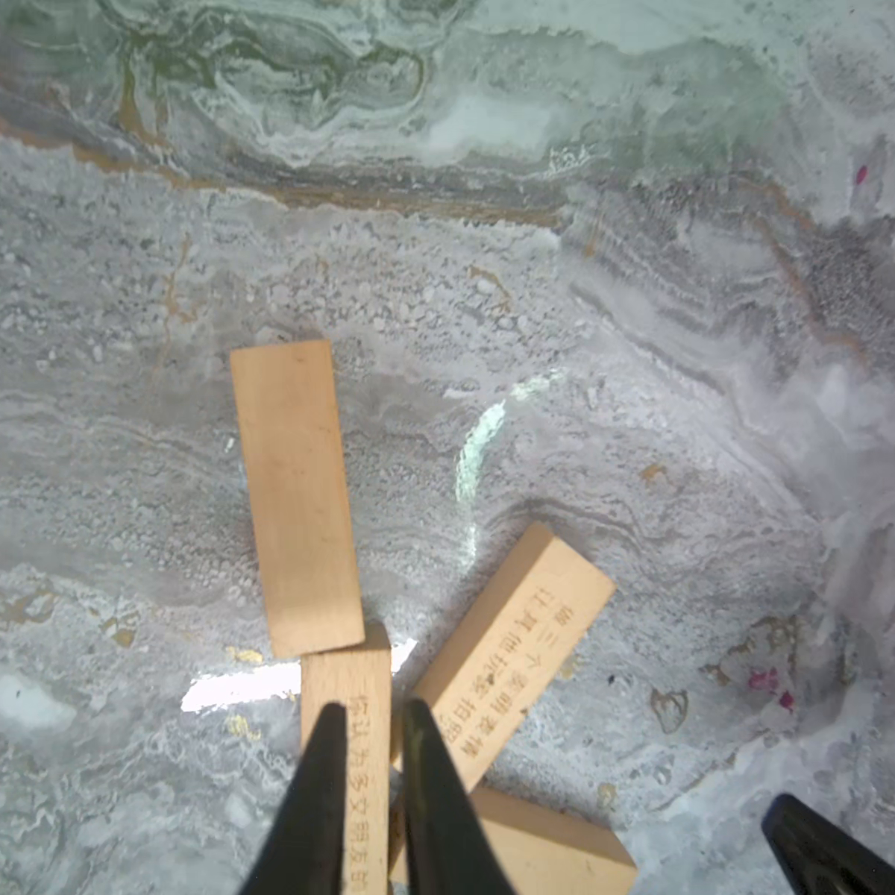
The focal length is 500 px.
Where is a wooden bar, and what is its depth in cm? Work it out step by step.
Pixel: (284, 386)
Edge pixels: (279, 345), (316, 651)
Apparent size = √((316 − 279)² + (651 − 345)²) = 308 px
Real size ≈ 7.4 cm
Depth = focal length × real size ÷ apparent size = 500 × 7.4 ÷ 308 = 12.0 cm
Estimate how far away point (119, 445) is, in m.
0.133
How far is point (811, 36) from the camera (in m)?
0.146
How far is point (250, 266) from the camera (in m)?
0.132
